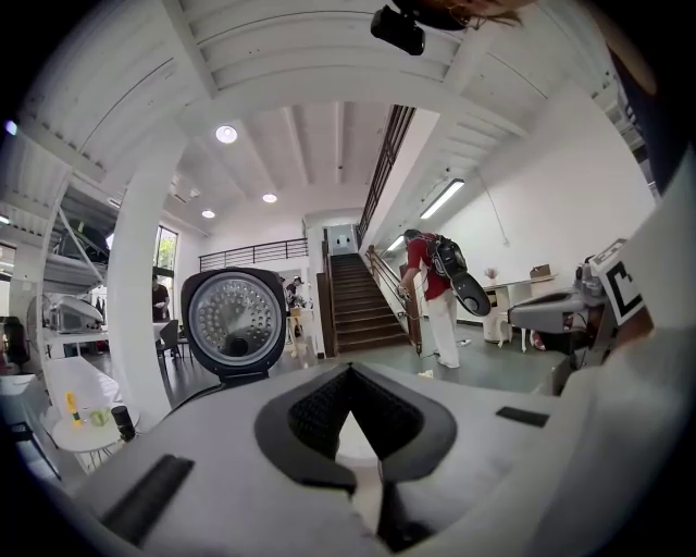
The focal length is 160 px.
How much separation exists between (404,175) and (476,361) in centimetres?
258.0

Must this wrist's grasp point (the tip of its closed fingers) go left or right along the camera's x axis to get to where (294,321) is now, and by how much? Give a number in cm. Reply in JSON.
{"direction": "left", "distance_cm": 78.0}

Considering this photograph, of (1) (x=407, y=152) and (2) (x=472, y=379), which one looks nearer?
(2) (x=472, y=379)

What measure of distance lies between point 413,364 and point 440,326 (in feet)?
2.074

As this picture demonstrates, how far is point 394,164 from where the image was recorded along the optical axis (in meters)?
2.300

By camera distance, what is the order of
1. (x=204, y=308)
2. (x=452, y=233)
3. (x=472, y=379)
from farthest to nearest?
1. (x=452, y=233)
2. (x=472, y=379)
3. (x=204, y=308)

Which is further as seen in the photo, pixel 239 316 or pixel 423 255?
pixel 423 255

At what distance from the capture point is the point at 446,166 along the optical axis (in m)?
2.040

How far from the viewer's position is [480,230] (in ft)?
7.447

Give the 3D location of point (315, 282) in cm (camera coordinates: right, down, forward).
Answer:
(-51.6, 5.2, 248.3)

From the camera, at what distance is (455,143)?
156.3cm

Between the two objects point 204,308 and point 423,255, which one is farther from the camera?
point 423,255

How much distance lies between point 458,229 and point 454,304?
213.2 centimetres

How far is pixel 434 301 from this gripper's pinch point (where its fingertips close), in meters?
1.599

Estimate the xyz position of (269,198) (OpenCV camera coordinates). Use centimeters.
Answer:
(-314.5, -315.7, 566.6)

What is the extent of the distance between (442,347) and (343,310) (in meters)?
2.232

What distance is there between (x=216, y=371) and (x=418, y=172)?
264.5 cm

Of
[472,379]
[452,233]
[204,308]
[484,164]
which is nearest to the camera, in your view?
[204,308]

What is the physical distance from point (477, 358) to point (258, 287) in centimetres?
225.8

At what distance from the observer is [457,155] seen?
1.778 meters

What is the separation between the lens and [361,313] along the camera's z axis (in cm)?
330.5

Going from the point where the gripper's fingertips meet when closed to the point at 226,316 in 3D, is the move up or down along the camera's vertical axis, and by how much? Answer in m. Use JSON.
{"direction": "down", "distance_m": 0.039}

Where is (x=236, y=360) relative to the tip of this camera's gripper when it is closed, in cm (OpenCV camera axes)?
(-29.3, 15.3, 23.0)

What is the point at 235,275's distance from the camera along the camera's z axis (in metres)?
0.355

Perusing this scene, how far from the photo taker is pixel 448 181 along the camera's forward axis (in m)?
2.375

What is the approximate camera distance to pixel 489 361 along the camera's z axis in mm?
1348

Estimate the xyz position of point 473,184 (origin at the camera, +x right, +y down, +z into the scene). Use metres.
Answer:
(2.131, -1.628, 2.181)
